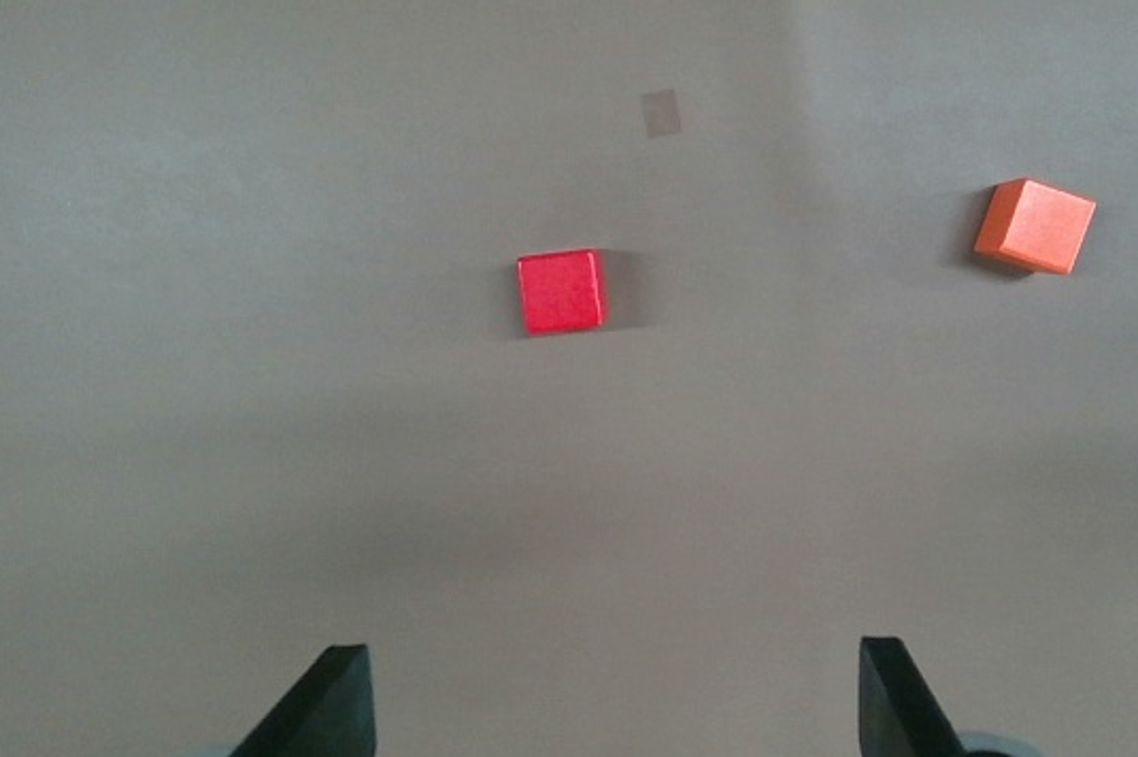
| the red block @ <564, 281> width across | 0.054 meters |
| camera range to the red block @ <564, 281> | 0.529 meters |
